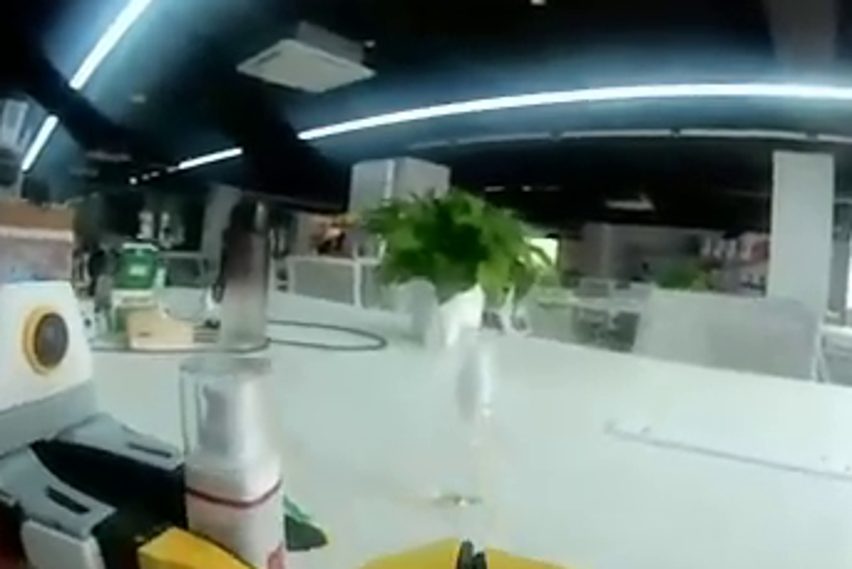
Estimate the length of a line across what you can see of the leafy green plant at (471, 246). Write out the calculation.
Actual span ~ 29.7 cm
Edge pixels: (382, 242), (538, 250)
Span in the image = sqrt((538 - 382)**2 + (250 - 242)**2) = 156 px
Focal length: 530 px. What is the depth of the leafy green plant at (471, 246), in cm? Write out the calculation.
Distance = focal length * actual span / span in the image = 530 * 29.7 / 156 = 100.9 cm
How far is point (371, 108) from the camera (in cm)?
473.1
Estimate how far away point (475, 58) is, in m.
3.758
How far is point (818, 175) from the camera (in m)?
4.691
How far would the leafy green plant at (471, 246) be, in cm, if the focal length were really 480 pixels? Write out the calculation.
Distance = focal length * actual span / span in the image = 480 * 29.7 / 156 = 91.4 cm
